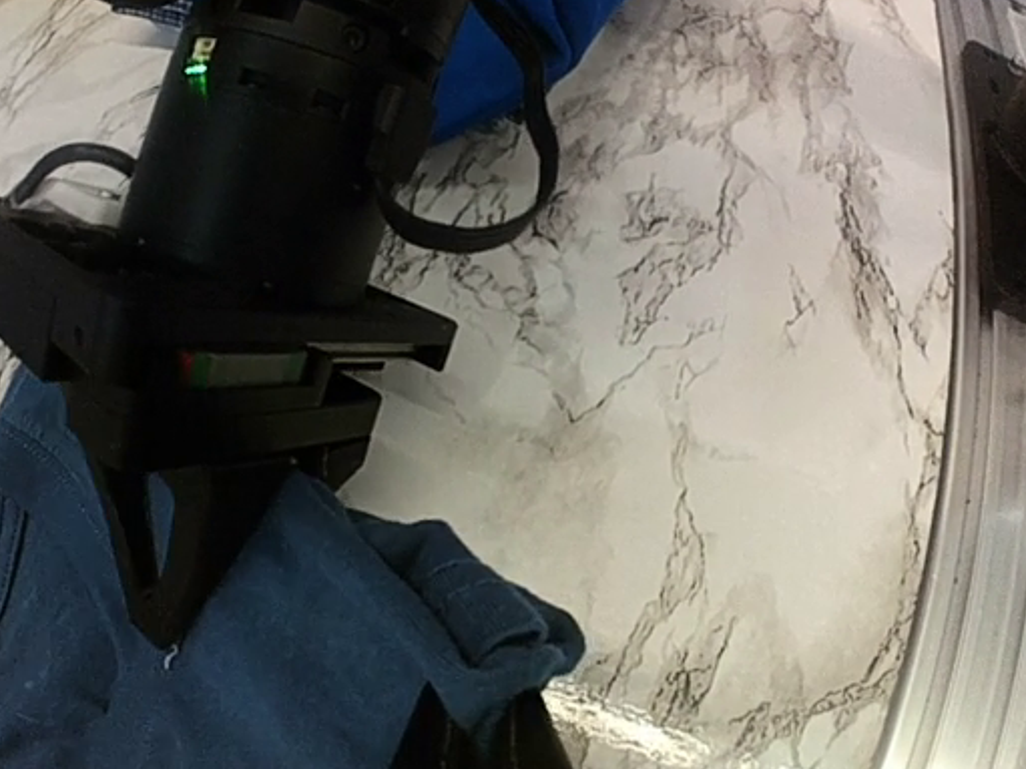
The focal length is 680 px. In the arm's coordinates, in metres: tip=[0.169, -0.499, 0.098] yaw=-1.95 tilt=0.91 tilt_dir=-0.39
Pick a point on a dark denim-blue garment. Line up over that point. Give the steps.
Dark denim-blue garment: pixel (274, 719)
Where the gripper would land: (482, 709)
Offset right in the picture ≈ -0.044 m
Offset up in the picture ≈ -0.005 m
Picture right, in the arm's axes = (cos(yaw), sin(yaw)) = (cos(-1.95), sin(-1.95)) = (-0.370, -0.929)
Picture up, in the arm's axes = (-sin(yaw), cos(yaw)) = (0.929, -0.370)
Move = offset right × picture right + offset up × picture up = -0.044 × (-0.370, -0.929) + (-0.005) × (0.929, -0.370) = (0.012, 0.043) m
New position = tip + move = (0.169, -0.499) + (0.012, 0.043) = (0.181, -0.456) m
Length of the move = √(0.012² + 0.043²) = 0.045 m
Lined up to begin with (within 0.02 m)? 0.045 ≥ 0.02, so no
